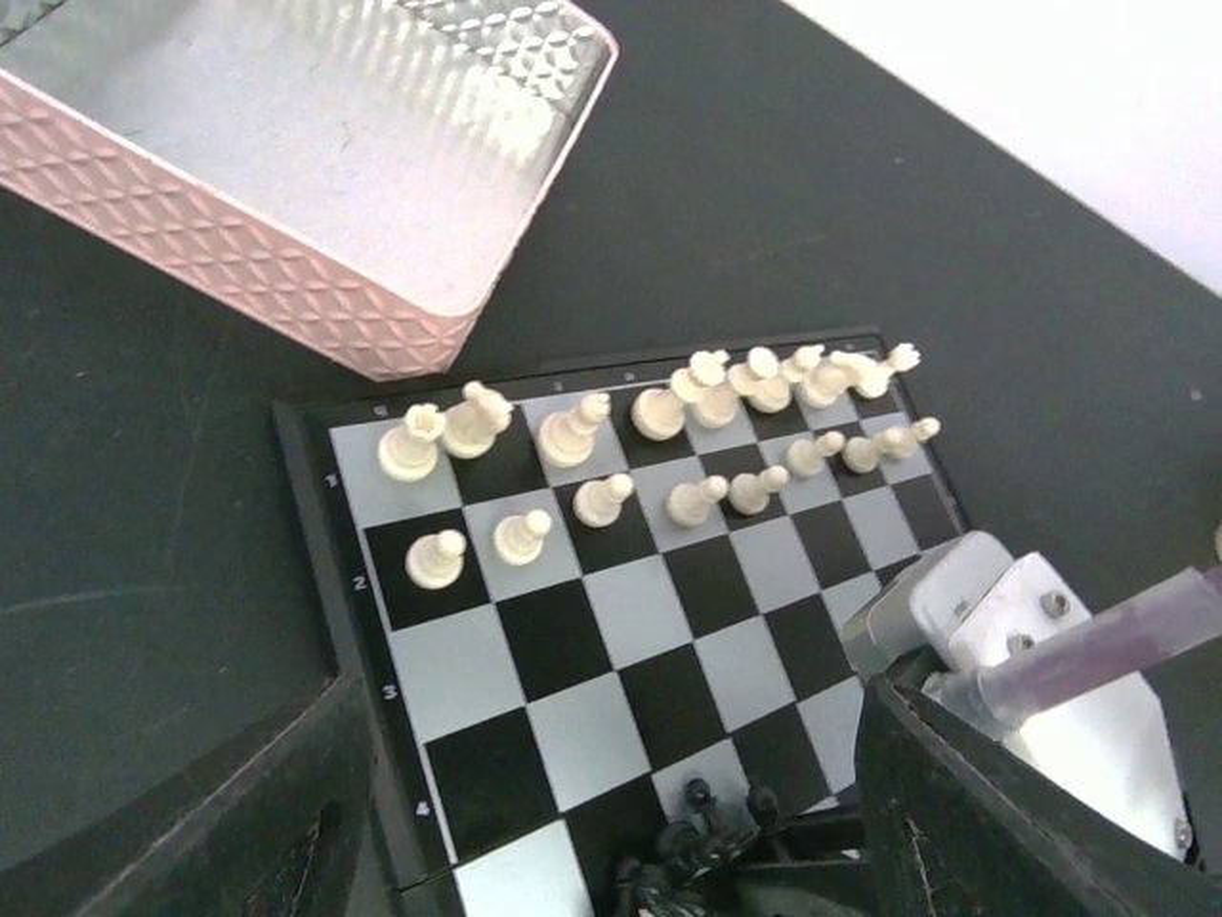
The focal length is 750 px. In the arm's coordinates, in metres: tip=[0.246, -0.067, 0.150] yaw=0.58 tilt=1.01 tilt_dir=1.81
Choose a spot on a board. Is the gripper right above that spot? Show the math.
Board: pixel (554, 696)
Going straight down, the gripper lands at: (398, 784)
Offset right in the picture ≈ 0.043 m
Offset up in the picture ≈ 0.026 m
Picture right, in the arm's axes = (cos(yaw), sin(yaw)) = (cos(0.58), sin(0.58)) = (0.836, 0.548)
Picture up, in the arm's axes = (-sin(yaw), cos(yaw)) = (-0.548, 0.836)
Move = offset right · picture right + offset up · picture up = 0.043 · (0.836, 0.548) + 0.026 · (-0.548, 0.836) = (0.022, 0.045) m
Target = tip + move = (0.246, -0.067) + (0.022, 0.045) = (0.268, -0.022) m
Length of the move = √(0.022² + 0.045²) = 0.050 m
Lined up (within 0.02 m)? 0.050 ≥ 0.02, so no
